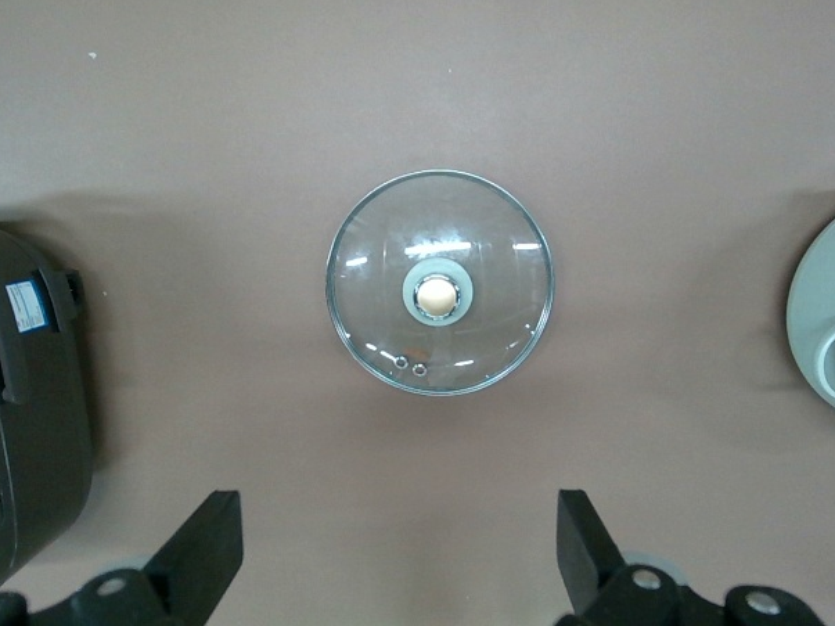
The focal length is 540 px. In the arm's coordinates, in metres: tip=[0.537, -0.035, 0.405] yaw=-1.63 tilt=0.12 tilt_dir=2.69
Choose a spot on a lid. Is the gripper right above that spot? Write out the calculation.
Lid: pixel (441, 272)
Spot straight below the gripper: (441, 289)
Error right in the picture ~ -0.002 m
Error up in the picture ~ 0.013 m
Picture right, in the arm's axes = (cos(yaw), sin(yaw)) = (cos(-1.63), sin(-1.63)) = (-0.059, -0.998)
Picture up, in the arm's axes = (-sin(yaw), cos(yaw)) = (0.998, -0.059)
Move = error right * picture right + error up * picture up = -0.002 * (-0.059, -0.998) + 0.013 * (0.998, -0.059) = (0.013, 0.001) m
Target = tip + move = (0.537, -0.035) + (0.013, 0.001) = (0.550, -0.034) m
Length of the move = sqrt(0.013**2 + 0.001**2) = 0.013 m
Lined up (within 0.02 m)? 0.013 < 0.02, so yes
